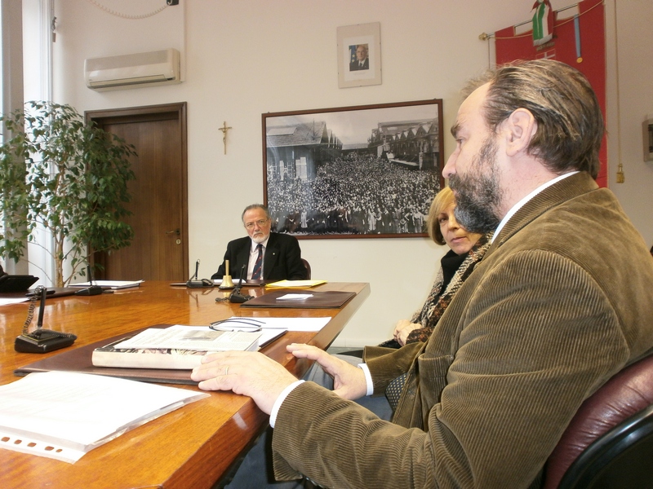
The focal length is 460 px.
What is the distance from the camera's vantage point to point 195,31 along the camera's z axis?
4352 millimetres

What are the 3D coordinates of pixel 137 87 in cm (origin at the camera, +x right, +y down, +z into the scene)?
(-183, -152, 447)

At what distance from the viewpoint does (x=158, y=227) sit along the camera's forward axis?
4582 mm

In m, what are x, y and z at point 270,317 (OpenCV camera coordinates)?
(-0.16, 0.21, 1.34)

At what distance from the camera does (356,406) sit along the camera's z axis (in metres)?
0.70

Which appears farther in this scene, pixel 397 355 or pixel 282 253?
pixel 282 253

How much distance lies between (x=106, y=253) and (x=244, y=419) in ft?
15.1

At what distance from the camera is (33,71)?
14.7 feet

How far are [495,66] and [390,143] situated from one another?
10.1 ft

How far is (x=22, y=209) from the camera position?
148 inches

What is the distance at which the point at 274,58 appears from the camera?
13.8 ft

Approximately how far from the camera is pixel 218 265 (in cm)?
438

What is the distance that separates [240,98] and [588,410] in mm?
4216

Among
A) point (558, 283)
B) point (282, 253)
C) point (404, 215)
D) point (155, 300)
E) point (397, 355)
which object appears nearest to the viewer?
point (558, 283)

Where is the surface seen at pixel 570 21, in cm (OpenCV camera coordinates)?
(186, -170, 351)

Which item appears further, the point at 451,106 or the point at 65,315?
the point at 451,106

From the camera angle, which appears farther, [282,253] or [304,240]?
[304,240]

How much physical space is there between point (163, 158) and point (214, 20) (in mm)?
1387

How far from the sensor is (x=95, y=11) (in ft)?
15.0

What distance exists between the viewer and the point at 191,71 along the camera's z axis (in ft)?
14.3

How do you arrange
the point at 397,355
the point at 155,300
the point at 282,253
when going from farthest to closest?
the point at 282,253
the point at 155,300
the point at 397,355

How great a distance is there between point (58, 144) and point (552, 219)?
418cm

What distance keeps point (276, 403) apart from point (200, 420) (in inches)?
5.2
